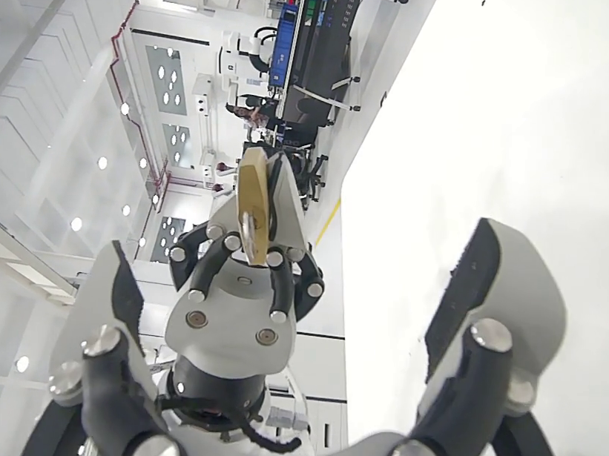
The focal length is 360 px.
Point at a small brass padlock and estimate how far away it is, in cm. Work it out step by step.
Pixel: (253, 200)
Edges: (253, 147), (253, 264)
Span in the image = 264 - 147 = 117 px
Actual span ≈ 5.5 cm
Distance = focal length · actual span / span in the image = 360 · 5.5 / 117 = 16.9 cm
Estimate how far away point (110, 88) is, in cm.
474.6
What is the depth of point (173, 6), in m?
4.650
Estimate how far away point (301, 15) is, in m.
3.008
